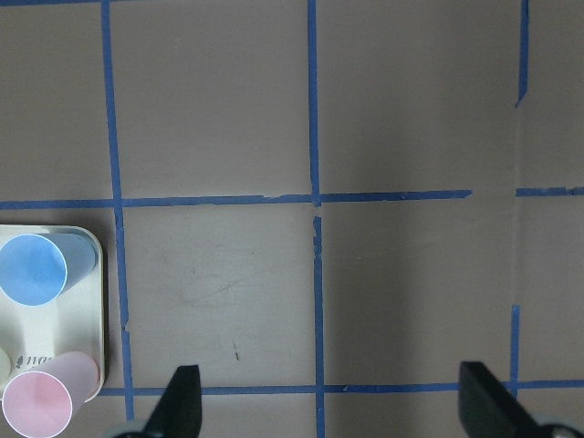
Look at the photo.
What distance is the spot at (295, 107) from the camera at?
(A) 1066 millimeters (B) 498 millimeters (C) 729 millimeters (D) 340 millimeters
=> B
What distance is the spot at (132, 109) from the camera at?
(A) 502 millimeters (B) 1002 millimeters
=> A
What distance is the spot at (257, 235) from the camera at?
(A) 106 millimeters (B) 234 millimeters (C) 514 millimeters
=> C
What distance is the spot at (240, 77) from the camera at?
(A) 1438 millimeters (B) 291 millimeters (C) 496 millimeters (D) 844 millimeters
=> C
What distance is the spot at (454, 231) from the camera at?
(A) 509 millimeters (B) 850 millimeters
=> A
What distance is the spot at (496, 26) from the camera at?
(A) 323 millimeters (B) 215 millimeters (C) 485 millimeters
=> C
